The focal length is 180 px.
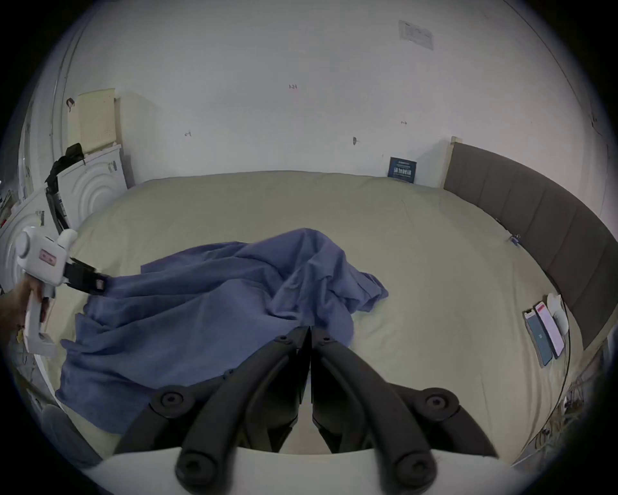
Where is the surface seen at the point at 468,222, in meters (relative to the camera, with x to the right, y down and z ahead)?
(0.546, -0.088, 0.467)

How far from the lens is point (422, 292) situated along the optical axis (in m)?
0.26

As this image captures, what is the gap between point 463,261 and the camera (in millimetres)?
313

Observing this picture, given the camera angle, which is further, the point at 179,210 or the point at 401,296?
the point at 179,210

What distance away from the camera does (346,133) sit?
2.713 ft

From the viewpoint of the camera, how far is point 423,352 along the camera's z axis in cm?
17.6

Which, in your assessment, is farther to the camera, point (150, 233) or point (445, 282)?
point (150, 233)

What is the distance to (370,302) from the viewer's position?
0.23 m

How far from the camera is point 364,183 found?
2.408ft

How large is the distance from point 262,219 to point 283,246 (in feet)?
0.66

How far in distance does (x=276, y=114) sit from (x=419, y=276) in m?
0.95

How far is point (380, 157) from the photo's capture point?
88.9cm

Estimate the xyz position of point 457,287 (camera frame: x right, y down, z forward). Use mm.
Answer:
(273, 72, 258)

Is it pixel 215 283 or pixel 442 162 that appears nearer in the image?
pixel 215 283

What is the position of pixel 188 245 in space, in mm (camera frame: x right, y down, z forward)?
(-249, -6, 325)

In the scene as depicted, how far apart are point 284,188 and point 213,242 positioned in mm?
374

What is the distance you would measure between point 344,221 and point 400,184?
562 millimetres

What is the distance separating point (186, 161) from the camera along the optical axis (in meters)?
0.89

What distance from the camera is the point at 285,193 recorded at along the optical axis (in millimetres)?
577

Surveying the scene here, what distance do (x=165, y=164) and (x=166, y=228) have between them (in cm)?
92.1

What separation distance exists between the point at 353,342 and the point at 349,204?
1.325ft

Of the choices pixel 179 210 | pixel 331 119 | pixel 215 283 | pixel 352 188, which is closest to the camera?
pixel 215 283

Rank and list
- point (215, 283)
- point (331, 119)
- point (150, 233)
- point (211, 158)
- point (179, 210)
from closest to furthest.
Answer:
point (215, 283), point (150, 233), point (179, 210), point (331, 119), point (211, 158)
